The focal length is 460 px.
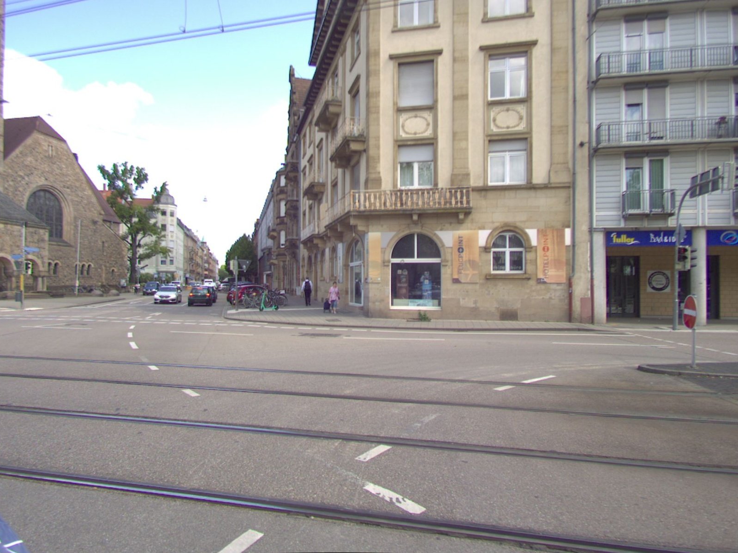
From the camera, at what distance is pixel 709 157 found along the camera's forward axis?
19206mm

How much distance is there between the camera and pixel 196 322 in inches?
935

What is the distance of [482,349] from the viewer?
12.7 m

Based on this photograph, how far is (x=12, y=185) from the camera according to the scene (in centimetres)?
4680

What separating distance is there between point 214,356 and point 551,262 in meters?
14.6

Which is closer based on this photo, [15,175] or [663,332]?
[663,332]

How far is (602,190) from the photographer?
19.7 m

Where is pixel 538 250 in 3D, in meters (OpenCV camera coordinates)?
(7.04, -1.07, 19.72)

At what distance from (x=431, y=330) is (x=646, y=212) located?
9.84 m

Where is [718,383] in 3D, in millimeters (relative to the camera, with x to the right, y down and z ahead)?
(5593, 1673, 7760)

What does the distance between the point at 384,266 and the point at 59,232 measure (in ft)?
168

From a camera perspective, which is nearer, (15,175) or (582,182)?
(582,182)

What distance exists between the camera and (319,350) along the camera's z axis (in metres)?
12.4

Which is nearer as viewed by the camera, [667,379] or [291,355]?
[667,379]

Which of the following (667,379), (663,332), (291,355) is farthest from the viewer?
(663,332)

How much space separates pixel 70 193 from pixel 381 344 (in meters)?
56.6

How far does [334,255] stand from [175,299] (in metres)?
16.5

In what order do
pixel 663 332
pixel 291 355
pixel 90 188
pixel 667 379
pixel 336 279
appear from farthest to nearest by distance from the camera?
pixel 90 188, pixel 336 279, pixel 663 332, pixel 291 355, pixel 667 379

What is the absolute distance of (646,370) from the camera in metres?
9.22

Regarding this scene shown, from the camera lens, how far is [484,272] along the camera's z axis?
2003 cm

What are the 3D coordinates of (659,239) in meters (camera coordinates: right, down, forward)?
(11.87, -1.46, 19.62)

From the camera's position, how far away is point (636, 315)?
23.4 metres

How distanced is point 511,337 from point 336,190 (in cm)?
1513
